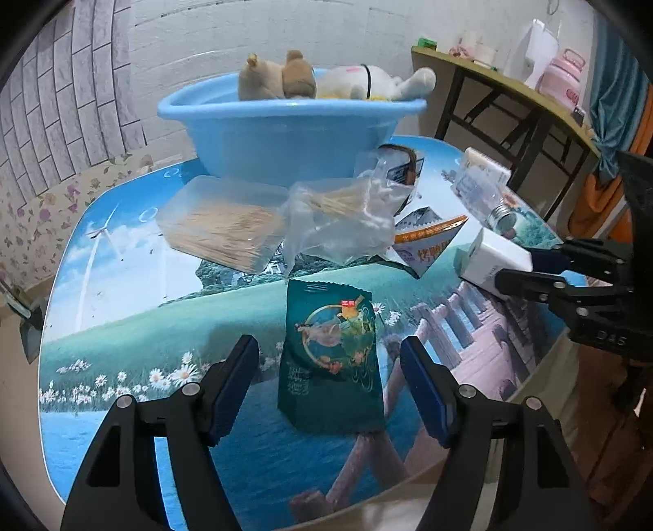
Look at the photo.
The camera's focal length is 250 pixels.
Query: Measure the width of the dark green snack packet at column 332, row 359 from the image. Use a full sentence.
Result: A grasp on the dark green snack packet at column 332, row 359 requires a jaw opening of about 5.0 cm.
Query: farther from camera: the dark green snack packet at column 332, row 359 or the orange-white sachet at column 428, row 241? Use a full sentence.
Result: Of the dark green snack packet at column 332, row 359 and the orange-white sachet at column 428, row 241, the one farther from the camera is the orange-white sachet.
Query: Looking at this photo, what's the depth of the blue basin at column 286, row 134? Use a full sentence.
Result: The camera sees the blue basin at column 286, row 134 at a depth of 13.8 cm.
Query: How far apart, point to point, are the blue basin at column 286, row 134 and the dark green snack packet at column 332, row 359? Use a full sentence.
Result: The blue basin at column 286, row 134 and the dark green snack packet at column 332, row 359 are 13.3 cm apart.
